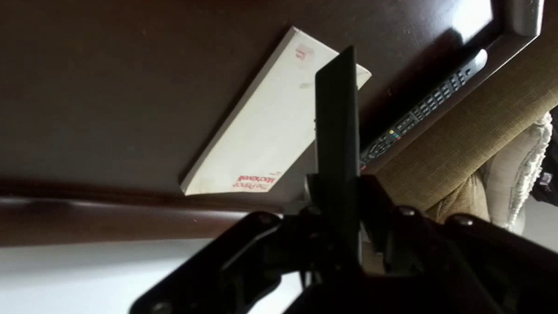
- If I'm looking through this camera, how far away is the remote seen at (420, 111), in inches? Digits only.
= 16.6
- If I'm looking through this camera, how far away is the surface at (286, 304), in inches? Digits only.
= 24.8
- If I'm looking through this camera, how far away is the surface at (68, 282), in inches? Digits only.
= 15.1
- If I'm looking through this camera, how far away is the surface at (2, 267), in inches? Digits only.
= 12.8
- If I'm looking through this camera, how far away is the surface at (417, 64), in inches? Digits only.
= 15.0
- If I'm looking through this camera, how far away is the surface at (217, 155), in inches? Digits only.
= 12.8
